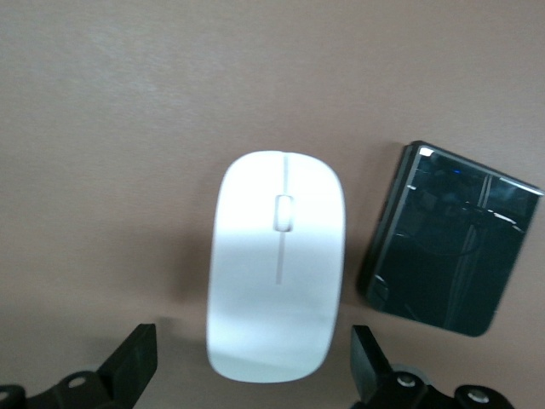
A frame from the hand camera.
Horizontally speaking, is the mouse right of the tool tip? yep
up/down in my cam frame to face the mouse up
